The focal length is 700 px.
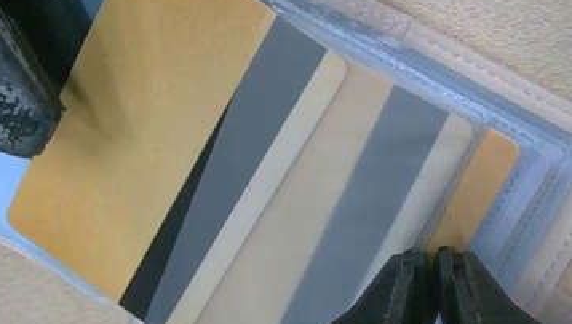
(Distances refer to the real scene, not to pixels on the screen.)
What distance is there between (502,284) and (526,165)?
0.051 meters

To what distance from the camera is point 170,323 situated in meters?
0.182

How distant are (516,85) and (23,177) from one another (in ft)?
0.393

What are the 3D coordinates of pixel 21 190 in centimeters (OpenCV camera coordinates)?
(-6.2, 0.6, 18.6)

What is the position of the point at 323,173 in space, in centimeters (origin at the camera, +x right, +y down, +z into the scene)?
(0.9, 0.2, 15.9)

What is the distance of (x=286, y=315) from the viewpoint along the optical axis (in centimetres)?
17.3

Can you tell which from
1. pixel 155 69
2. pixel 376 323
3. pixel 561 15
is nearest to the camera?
pixel 376 323

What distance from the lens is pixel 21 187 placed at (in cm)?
18.5

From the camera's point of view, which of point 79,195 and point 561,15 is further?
point 79,195

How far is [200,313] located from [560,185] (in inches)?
3.61

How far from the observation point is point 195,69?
0.159 metres

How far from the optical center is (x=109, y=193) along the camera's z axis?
0.578 feet

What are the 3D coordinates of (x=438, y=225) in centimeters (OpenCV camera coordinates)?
(3.5, 1.5, 15.8)

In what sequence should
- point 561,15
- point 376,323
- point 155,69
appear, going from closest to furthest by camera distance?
point 376,323, point 561,15, point 155,69

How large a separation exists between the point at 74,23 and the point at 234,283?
0.231 feet

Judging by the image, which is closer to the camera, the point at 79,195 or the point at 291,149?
the point at 291,149

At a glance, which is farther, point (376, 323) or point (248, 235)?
point (248, 235)

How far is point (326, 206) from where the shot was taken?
16.2cm

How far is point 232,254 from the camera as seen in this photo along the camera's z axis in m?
0.171

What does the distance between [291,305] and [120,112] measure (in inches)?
2.35

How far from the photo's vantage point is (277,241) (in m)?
0.167

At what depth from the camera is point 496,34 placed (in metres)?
0.147
